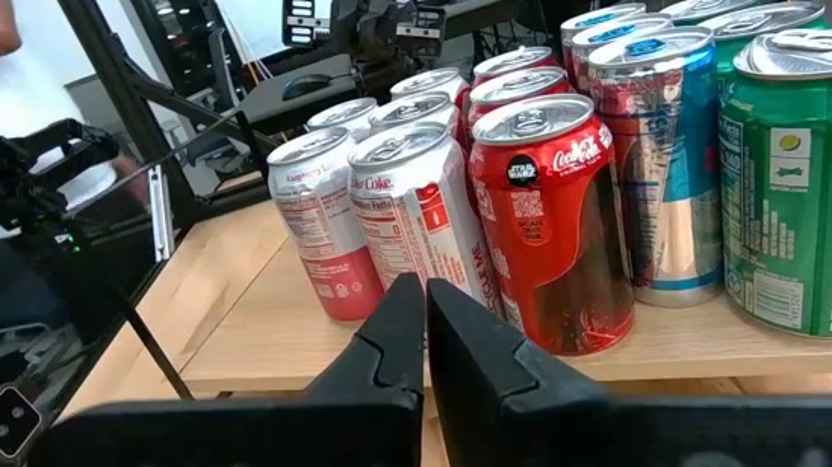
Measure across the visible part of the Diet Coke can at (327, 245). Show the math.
Physical span ≈ 12.6 cm
Opposite edges: (305, 134), (342, 320)
Apparent span = √((342 - 305)² + (320 - 134)²) = 190 px
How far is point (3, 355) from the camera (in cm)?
157.3
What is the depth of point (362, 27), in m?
0.563
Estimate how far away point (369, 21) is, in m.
0.559
